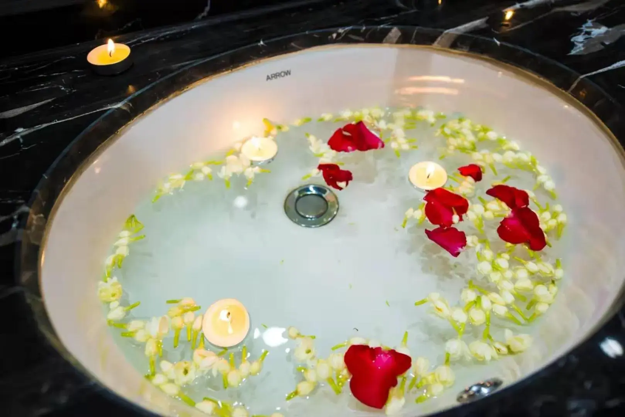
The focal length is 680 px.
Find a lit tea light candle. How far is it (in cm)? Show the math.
Location: (225, 323)
Edges: (212, 344), (240, 302)
Size in pixels = √((240 − 212)² + (344 − 302)²) = 50 px
Physical size ≈ 4.1 cm
Distance = focal length × physical size / size in pixels = 680 × 4.1 / 50 = 55.8 cm
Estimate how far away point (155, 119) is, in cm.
64.0
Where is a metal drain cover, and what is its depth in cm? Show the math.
Location: (311, 205)
Edges: (284, 206), (338, 204)
Size in pixels = √((338 − 284)² + (206 − 204)²) = 54 px
Physical size ≈ 5.2 cm
Distance = focal length × physical size / size in pixels = 680 × 5.2 / 54 = 65.5 cm
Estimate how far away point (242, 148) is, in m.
0.690
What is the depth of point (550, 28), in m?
0.685
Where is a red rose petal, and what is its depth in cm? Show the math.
Location: (374, 372)
Edges: (356, 398), (391, 349)
Size in pixels = √((391 − 356)² + (398 − 349)²) = 60 px
Physical size ≈ 4.5 cm
Distance = focal length × physical size / size in pixels = 680 × 4.5 / 60 = 51.0 cm
